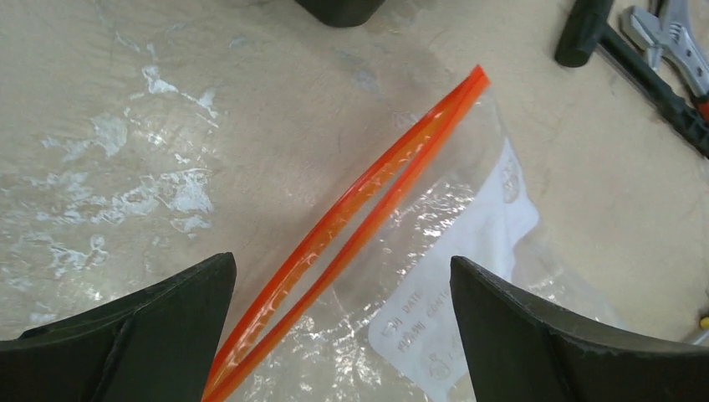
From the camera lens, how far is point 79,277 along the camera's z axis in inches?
7.02

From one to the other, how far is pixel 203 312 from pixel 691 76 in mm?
415

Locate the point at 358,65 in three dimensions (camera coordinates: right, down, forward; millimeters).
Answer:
(-1, -84, 222)

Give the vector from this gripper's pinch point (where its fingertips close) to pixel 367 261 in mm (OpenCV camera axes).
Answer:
(13, 13, 79)

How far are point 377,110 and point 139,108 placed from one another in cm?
13.2

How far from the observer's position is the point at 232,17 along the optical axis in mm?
198

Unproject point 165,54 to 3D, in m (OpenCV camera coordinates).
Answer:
(-0.102, -0.077, 0.188)

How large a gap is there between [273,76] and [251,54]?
0.055ft

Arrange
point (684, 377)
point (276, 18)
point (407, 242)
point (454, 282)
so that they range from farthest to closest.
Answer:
point (407, 242) → point (276, 18) → point (454, 282) → point (684, 377)

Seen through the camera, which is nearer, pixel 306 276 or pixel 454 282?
pixel 454 282

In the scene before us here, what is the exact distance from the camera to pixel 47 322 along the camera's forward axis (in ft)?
0.573

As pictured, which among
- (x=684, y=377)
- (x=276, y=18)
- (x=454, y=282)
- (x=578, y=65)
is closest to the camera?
(x=684, y=377)

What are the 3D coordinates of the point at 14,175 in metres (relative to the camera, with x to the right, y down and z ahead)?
(-0.163, -0.013, 0.169)

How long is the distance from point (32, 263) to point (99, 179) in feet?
0.163

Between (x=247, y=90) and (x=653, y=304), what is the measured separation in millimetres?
373

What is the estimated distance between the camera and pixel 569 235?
0.921 feet

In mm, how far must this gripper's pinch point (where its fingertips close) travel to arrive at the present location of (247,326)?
79

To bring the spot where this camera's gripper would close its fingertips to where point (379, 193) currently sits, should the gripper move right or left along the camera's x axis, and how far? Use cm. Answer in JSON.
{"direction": "right", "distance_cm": 2.0}

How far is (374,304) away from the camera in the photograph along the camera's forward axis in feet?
0.753

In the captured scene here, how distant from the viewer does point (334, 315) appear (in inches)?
8.71

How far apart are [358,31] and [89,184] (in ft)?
0.560

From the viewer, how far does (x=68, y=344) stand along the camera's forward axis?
0.207ft

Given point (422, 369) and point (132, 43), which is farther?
point (422, 369)

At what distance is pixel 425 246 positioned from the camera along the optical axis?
0.240 metres

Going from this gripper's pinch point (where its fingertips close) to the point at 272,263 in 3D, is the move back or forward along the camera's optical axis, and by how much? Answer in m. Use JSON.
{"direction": "forward", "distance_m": 0.060}

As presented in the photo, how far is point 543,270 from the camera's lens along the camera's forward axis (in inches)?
10.75
